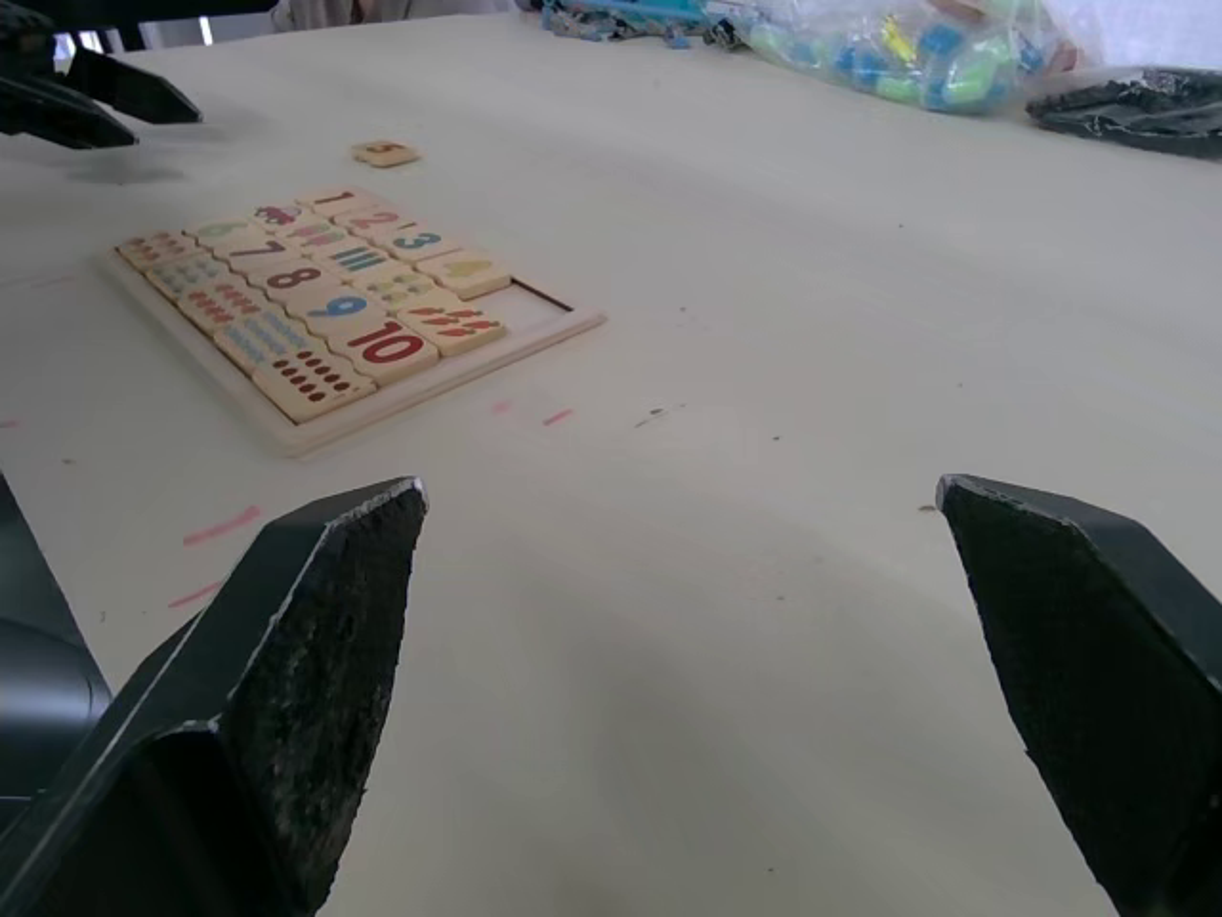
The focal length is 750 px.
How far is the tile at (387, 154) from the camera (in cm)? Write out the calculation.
Actual size ≈ 3.8 cm
Edge pixels: (352, 154), (417, 154)
Apparent size = 417 − 352 = 65 px
Depth = focal length × actual size ÷ apparent size = 750 × 3.8 ÷ 65 = 43.8 cm
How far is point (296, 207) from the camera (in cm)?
36.9
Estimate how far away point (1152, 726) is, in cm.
6.3
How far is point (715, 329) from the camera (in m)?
0.280
